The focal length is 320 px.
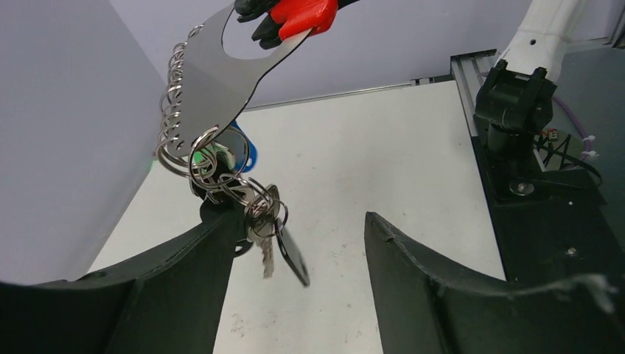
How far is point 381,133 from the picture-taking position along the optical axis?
0.626 meters

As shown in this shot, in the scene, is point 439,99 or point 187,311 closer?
point 187,311

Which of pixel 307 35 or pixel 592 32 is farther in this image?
pixel 592 32

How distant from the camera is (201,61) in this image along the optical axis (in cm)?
13.4

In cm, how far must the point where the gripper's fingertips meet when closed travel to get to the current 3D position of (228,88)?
6.6

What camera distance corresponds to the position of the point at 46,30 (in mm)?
594

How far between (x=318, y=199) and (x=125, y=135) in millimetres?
517

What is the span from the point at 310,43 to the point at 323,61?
0.169ft

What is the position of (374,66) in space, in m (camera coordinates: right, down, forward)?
(0.151, -0.272, 0.760)

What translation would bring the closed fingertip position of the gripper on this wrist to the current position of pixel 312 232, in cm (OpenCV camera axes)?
(0.7, 6.7, 36.8)

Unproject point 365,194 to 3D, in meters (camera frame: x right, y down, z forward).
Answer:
(0.093, 0.022, 0.538)

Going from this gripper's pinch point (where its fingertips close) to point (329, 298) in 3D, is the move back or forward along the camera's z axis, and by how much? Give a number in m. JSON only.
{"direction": "forward", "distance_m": 0.288}

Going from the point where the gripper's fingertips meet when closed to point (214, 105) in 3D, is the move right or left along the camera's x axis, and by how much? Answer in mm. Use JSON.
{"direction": "left", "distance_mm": 29}

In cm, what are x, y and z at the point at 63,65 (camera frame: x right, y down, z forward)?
(-48.8, -22.8, 62.2)

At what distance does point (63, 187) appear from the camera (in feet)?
2.007

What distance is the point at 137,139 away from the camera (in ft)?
2.601

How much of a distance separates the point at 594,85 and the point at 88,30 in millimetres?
996

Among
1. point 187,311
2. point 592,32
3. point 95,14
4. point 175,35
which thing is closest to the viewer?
point 187,311

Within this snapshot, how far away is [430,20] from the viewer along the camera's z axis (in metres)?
0.664

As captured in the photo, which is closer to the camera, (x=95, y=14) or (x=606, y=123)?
(x=606, y=123)

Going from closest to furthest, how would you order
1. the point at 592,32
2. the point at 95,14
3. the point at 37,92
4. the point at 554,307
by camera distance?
the point at 554,307, the point at 37,92, the point at 592,32, the point at 95,14

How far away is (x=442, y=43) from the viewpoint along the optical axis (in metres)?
0.694

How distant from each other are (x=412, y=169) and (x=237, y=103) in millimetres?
481

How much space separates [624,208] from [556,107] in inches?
8.63

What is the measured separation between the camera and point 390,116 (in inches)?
25.78

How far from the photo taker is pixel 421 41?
69.9 cm

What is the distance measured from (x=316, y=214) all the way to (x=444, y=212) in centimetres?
20.0
